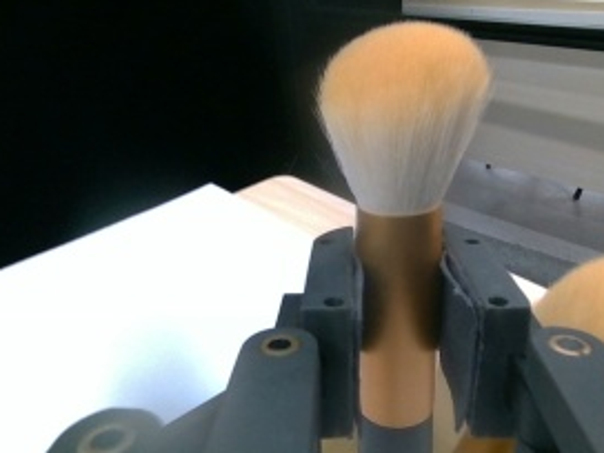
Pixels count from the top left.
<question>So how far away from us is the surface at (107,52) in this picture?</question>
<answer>It's 1011 mm away.</answer>
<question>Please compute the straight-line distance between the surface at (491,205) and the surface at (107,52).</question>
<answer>Roughly 1334 mm.</answer>
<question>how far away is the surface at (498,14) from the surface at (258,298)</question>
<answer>959 mm or so.</answer>
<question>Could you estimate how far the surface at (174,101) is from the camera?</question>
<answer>Looks like 1129 mm.</answer>
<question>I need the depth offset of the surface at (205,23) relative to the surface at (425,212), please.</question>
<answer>The surface at (205,23) sits 1035 mm further back.</answer>
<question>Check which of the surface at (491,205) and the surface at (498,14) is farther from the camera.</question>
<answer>the surface at (491,205)</answer>
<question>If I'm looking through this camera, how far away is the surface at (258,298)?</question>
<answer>Maybe 389 mm.</answer>
